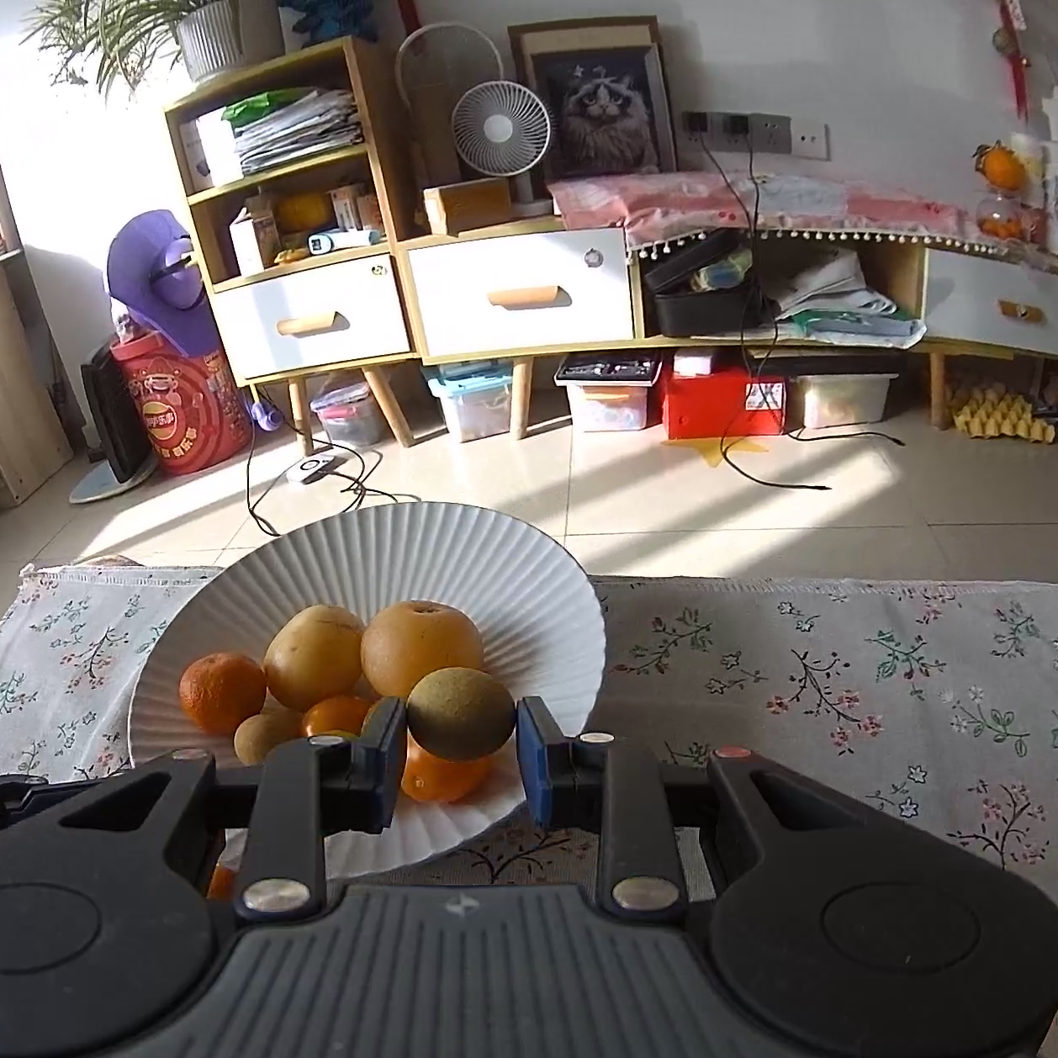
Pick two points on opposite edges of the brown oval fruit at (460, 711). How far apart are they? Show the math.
Actual size ≈ 2.1 cm
Endpoints: (460, 668), (460, 761)
Apparent size = 761 − 668 = 93 px
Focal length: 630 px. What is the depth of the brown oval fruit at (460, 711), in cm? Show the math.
Distance = focal length × actual size ÷ apparent size = 630 × 2.1 ÷ 93 = 14.2 cm
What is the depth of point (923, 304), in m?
0.784
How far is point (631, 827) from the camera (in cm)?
7.1
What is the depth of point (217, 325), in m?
1.076
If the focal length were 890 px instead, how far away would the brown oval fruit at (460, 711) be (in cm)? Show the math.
Distance = focal length × actual size ÷ apparent size = 890 × 2.1 ÷ 93 = 20.1 cm
